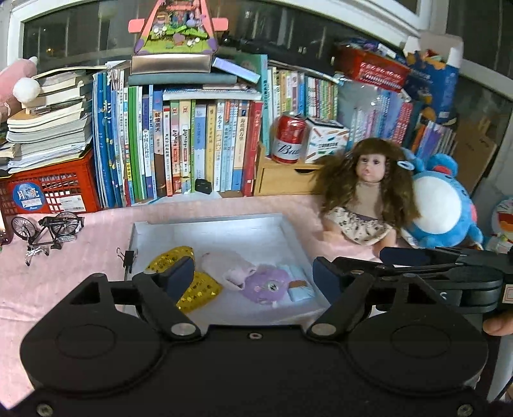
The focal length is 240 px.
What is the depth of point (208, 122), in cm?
49.8
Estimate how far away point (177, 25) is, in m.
0.39
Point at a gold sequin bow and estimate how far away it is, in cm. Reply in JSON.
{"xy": [199, 290], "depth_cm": 31.8}
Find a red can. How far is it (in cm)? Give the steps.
Pixel: (289, 140)
Endpoints: (275, 136), (301, 143)
Span in pixels = √((301 − 275)² + (143 − 136)²) = 27 px
True span ≈ 6.3 cm
Distance from the camera = focal length × true span ÷ span in pixels = 240 × 6.3 ÷ 27 = 56.0 cm
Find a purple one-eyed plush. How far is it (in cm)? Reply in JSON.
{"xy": [266, 283], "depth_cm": 33.9}
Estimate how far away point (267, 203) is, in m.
0.57
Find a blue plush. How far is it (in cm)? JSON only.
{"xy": [446, 205], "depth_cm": 39.9}
